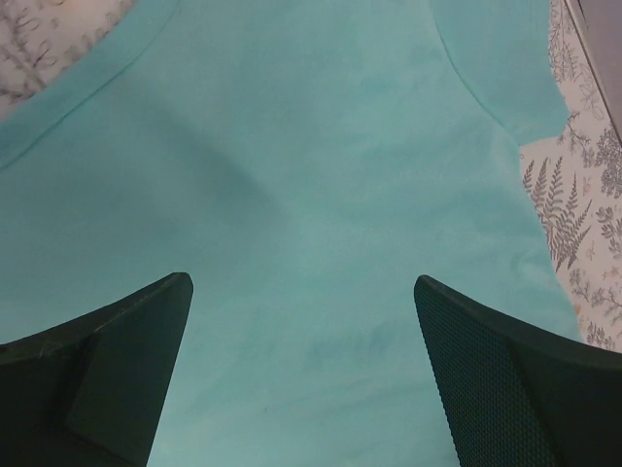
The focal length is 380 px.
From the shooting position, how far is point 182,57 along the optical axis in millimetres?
195

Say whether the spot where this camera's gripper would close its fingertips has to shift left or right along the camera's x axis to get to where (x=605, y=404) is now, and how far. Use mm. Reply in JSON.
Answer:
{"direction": "right", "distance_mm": 45}

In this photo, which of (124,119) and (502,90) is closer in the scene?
(124,119)

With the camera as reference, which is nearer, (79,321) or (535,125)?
(79,321)

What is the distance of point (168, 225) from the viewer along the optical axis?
212 millimetres

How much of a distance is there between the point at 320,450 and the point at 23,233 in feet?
0.840

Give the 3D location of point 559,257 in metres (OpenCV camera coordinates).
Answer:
(0.252, 0.020, 0.371)

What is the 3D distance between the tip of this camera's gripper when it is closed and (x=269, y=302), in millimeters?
106

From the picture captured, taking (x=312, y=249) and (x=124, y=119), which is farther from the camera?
(x=312, y=249)

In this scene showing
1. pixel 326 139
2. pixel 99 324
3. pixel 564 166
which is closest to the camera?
pixel 99 324

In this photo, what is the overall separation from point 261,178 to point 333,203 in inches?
2.07

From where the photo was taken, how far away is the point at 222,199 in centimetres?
22.1

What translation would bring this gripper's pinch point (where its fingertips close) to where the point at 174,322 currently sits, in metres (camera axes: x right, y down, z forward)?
(-0.044, 0.012, -0.017)

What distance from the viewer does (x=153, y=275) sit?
0.215 metres

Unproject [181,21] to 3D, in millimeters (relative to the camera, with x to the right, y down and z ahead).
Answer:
(-62, -109, 191)

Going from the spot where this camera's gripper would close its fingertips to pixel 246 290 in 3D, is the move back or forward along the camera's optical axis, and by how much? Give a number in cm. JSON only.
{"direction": "forward", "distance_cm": 9.2}

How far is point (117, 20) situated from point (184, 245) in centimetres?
11.7

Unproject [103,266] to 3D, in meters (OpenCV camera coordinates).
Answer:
(-0.107, 0.016, 0.204)

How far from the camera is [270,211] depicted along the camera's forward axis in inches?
9.25

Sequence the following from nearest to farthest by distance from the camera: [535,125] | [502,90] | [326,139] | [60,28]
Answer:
[60,28]
[326,139]
[502,90]
[535,125]

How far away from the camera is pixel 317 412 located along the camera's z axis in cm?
29.0

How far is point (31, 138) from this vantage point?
0.582 ft

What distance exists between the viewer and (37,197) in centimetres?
18.4

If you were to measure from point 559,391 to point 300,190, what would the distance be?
0.190m

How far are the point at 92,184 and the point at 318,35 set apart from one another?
15.0 cm

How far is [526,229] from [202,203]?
0.937 ft

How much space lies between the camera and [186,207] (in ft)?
0.702
